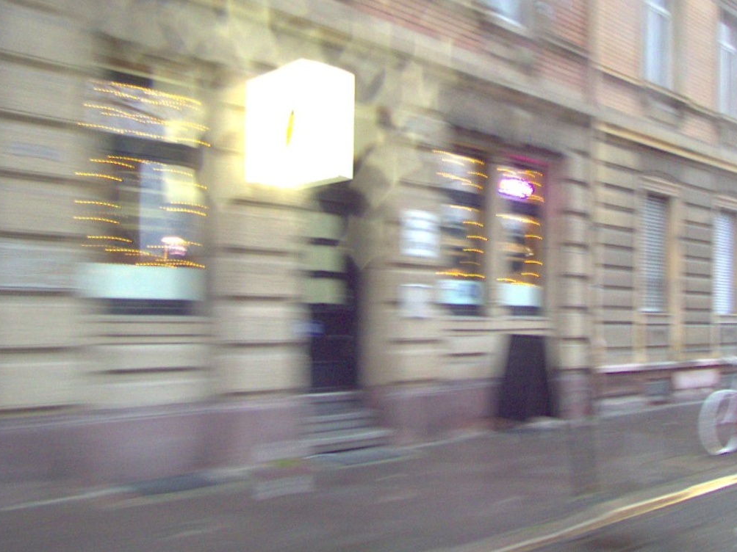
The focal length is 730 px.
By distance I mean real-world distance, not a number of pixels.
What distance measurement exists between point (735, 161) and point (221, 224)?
10.3 metres

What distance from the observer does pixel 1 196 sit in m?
5.62

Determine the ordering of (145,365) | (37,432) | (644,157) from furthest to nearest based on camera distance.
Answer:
(644,157), (145,365), (37,432)

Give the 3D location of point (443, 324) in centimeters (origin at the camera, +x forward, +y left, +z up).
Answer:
(857, -88, -55)

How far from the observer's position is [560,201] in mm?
10259

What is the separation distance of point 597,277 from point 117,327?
22.3 ft

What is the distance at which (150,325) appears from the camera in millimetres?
6549

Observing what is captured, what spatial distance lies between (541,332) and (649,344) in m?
3.68

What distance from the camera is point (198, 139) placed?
23.2ft

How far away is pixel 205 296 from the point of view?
23.0ft

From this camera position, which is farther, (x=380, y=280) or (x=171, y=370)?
(x=380, y=280)

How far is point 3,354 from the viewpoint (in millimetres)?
5642

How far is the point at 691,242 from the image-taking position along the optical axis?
12.3m

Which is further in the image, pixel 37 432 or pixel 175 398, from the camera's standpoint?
pixel 175 398

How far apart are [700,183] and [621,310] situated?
3347 mm

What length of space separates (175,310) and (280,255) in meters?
1.13

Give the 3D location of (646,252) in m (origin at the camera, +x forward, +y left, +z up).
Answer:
(11.82, -4.54, 0.38)

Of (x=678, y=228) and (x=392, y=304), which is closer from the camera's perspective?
(x=392, y=304)

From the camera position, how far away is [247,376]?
690 centimetres

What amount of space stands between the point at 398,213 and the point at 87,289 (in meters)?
3.47

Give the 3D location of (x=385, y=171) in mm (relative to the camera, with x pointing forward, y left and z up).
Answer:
(8245, -197, 1122)

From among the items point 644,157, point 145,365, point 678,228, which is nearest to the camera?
point 145,365

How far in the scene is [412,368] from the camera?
820 centimetres
